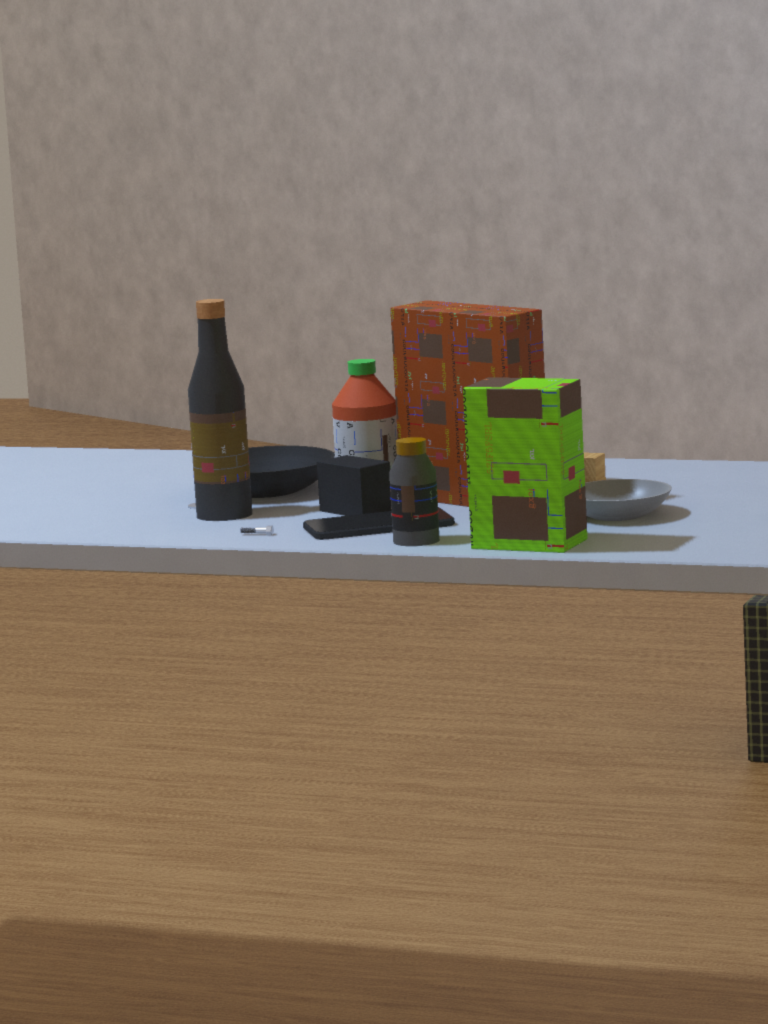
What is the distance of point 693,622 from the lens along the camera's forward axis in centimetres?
580.5

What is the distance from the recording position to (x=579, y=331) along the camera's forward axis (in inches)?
274.30

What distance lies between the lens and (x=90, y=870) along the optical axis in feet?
14.985

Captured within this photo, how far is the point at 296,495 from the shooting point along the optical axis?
138.96 inches

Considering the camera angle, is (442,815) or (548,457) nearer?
(548,457)

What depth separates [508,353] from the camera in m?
3.335

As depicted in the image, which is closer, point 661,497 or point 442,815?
point 661,497

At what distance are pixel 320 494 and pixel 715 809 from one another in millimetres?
1442

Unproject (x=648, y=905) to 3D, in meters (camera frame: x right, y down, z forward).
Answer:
(0.351, 0.522, 4.280)

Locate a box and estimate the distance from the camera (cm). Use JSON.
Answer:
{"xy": [525, 464], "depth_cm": 316.4}

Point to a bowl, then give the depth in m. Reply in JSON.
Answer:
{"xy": [624, 498], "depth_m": 3.362}

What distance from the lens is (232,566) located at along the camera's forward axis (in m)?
3.282

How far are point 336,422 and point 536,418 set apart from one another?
1.259ft

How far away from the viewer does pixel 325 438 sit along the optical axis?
767.6 centimetres

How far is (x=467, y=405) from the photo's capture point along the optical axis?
317.7 cm

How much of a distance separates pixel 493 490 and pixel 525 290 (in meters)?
3.920

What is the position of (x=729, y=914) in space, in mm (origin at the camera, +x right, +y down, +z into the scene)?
(453, 527, 4226)

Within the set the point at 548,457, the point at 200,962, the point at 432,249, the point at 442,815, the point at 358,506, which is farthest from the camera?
the point at 432,249

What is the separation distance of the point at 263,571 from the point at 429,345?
0.324m
